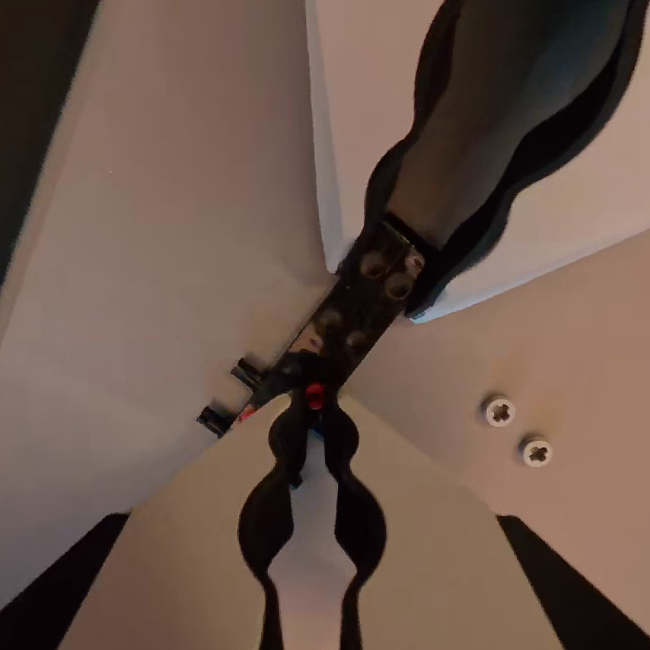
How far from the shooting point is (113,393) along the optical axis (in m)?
0.165

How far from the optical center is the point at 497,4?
0.490ft

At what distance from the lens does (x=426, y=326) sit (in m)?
0.158

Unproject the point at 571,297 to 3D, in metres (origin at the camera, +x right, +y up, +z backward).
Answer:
(0.060, 0.004, -0.155)

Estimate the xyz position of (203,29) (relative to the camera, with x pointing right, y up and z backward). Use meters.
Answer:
(-0.027, 0.062, -0.153)

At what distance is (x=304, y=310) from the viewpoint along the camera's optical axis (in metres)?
0.159

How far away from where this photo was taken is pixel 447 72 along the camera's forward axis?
0.119 m

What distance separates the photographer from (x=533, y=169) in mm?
108

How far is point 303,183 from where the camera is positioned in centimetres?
15.6

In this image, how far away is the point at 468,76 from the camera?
151 mm

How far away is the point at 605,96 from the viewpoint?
3.82 inches

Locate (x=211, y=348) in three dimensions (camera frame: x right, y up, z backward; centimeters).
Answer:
(-3.0, -0.8, -16.2)
